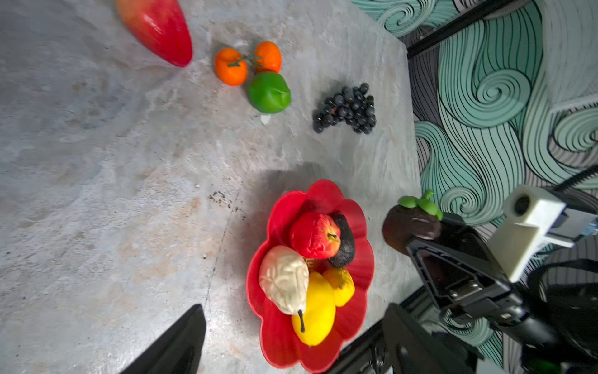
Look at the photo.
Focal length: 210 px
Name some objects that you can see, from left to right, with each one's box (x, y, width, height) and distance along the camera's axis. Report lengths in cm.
red mango: [116, 0, 76, 67]; 21.5 cm
orange tomato: [215, 48, 33, 38]; 28.0 cm
red flower-shaped bowl: [246, 180, 128, 192]; 27.6 cm
green lime: [248, 71, 43, 43]; 28.9 cm
orange tomato: [254, 41, 28, 32]; 30.0 cm
red apple: [290, 212, 50, 47]; 29.1 cm
yellow lemon: [292, 272, 44, 74]; 28.8 cm
yellow lemon: [322, 268, 33, 39]; 33.6 cm
dark avocado: [328, 213, 27, 55]; 33.9 cm

